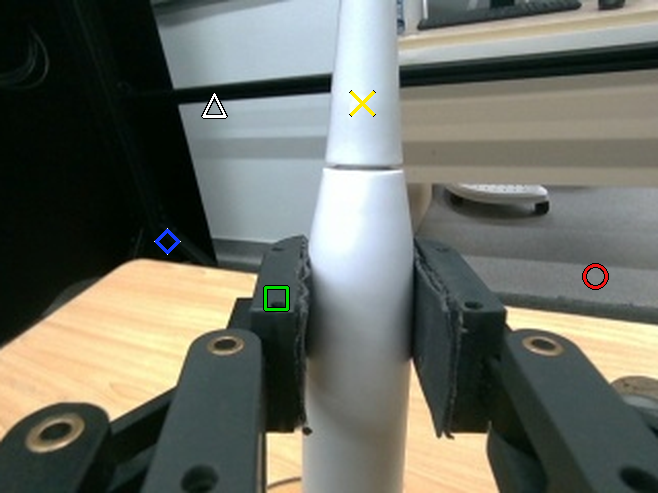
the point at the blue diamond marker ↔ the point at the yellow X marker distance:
1521 millimeters
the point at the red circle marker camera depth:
1284 millimeters
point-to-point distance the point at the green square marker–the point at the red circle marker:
1431 millimeters
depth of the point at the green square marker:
79 millimeters
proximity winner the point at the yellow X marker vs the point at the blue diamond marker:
The point at the yellow X marker
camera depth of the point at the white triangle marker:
1457 millimeters
